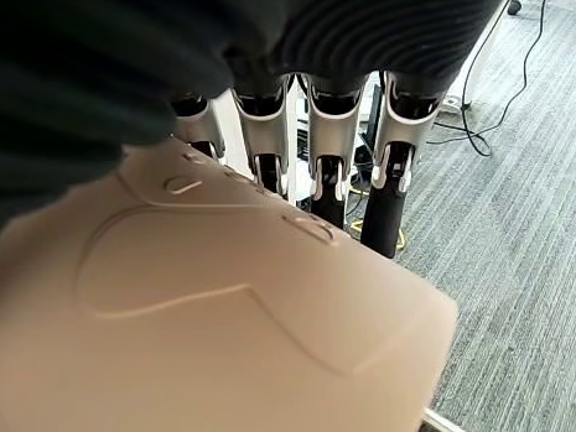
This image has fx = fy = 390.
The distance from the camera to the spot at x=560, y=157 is 90.0 cm.
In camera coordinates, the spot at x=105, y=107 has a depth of 5.6 cm.
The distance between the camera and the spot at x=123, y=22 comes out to 4.2 cm.
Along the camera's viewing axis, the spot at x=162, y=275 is 7.5 cm out.
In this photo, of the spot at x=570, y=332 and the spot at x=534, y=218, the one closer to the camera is the spot at x=570, y=332.
